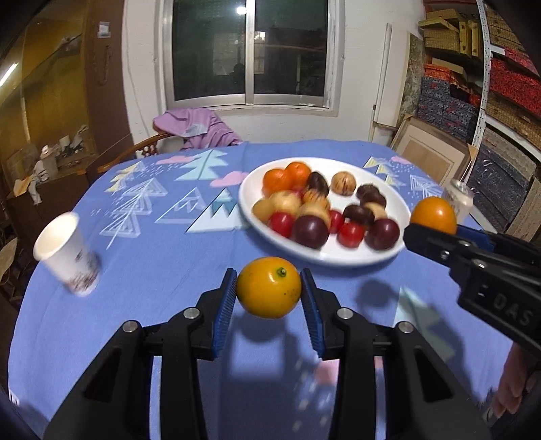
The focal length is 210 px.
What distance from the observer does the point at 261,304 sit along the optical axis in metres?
0.102

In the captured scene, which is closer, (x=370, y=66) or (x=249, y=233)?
(x=249, y=233)

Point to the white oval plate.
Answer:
(250,200)

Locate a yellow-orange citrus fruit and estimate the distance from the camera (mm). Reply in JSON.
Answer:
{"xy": [269, 292], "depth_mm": 101}

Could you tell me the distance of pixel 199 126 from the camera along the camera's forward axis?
0.891m

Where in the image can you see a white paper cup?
(66,254)

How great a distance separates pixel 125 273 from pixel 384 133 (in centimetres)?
169.4

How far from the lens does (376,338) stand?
0.065m

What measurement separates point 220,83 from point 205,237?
1.303m

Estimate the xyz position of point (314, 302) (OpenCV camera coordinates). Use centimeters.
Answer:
(2.2, 3.6, 8.9)

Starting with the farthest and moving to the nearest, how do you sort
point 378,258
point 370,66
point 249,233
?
1. point 370,66
2. point 249,233
3. point 378,258

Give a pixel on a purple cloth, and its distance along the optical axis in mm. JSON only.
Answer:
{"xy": [196, 129], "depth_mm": 894}

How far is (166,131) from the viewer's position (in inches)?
35.21

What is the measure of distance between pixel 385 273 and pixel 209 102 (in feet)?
4.615

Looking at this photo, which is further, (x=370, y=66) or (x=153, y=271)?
(x=370, y=66)

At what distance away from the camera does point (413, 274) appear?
0.217m

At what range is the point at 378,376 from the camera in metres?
0.131

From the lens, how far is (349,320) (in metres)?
0.072

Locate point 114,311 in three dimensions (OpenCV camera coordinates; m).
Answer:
(-0.170, 0.098, 0.169)

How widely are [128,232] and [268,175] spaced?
23.3 centimetres

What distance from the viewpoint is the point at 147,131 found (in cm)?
110.7
